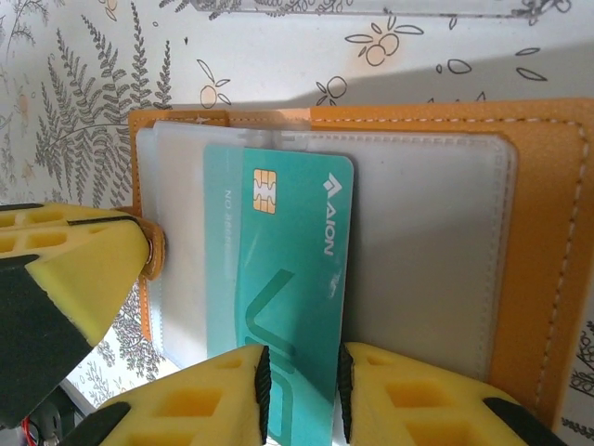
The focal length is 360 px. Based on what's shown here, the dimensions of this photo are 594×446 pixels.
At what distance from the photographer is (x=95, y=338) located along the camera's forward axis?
115mm

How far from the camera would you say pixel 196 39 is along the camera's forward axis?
0.411 feet

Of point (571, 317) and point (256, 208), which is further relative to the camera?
point (256, 208)

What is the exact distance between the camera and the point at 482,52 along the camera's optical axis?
75 mm

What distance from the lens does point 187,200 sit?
4.94 inches

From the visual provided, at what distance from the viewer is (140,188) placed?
0.147m

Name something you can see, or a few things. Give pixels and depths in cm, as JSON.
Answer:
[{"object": "teal credit card", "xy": [283, 252], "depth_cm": 9.8}]

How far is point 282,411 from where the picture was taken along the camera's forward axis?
104 millimetres

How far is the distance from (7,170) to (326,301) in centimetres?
29.3

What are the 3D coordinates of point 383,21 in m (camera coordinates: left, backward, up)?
(-0.020, -0.086, 0.048)

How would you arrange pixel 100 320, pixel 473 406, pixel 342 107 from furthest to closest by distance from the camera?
pixel 100 320, pixel 342 107, pixel 473 406

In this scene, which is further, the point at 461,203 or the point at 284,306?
the point at 284,306

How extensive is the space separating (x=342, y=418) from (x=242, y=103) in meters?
0.098

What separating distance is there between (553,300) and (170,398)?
0.075m

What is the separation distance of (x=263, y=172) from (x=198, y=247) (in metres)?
0.041

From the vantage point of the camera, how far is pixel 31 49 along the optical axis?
209 mm

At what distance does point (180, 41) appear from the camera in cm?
13.1

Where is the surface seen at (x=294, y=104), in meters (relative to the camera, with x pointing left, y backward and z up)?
(0.001, -0.105, 0.034)
